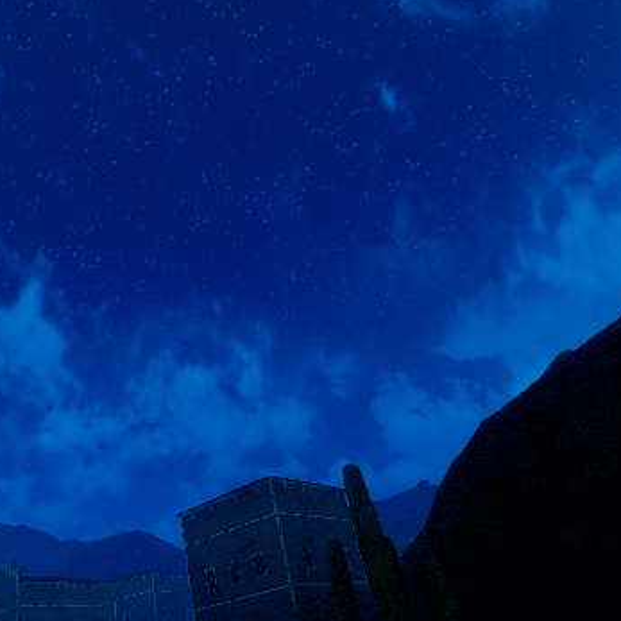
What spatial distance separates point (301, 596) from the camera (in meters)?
30.6

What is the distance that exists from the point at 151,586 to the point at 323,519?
1621 inches

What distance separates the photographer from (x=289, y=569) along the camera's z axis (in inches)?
1213

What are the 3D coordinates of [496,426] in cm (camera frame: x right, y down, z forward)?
(400, 271, 1333)

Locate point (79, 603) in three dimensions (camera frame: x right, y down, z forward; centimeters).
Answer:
(-2187, 2819, 4917)

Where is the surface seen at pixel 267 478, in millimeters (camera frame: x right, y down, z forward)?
(-2674, 10273, 33359)

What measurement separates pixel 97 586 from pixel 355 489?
2122 inches

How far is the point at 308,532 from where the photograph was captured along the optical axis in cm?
3400

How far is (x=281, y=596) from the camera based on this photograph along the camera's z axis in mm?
30495

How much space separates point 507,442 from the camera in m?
12.4

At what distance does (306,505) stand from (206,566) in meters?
7.42

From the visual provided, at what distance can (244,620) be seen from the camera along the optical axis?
31.3 meters

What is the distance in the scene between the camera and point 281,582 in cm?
3078

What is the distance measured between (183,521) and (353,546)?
1135cm

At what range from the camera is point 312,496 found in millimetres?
36197

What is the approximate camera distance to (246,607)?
1241 inches
